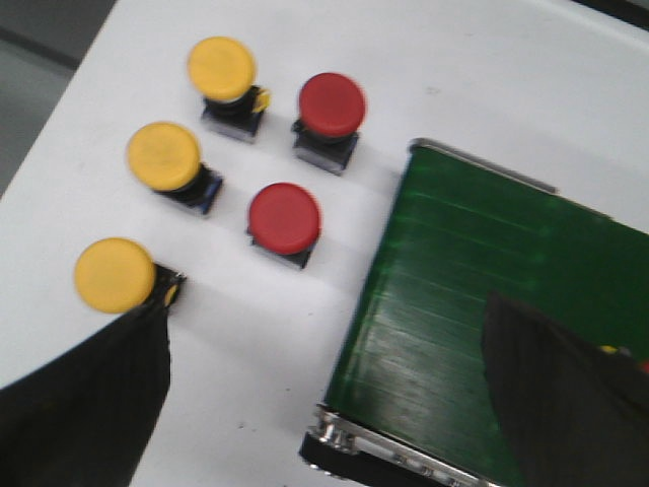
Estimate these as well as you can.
Range to the point at x=362, y=176? Say it as you would aloud.
Answer: thirty-four centimetres
Compute the norm of the vector from the point at x=186, y=219 to the point at x=176, y=261. Say it as you would aloud.
Answer: three centimetres
Compute the norm of the vector from the point at x=590, y=52 to the point at x=24, y=400. Say it as you would aloud.
Answer: forty-two centimetres
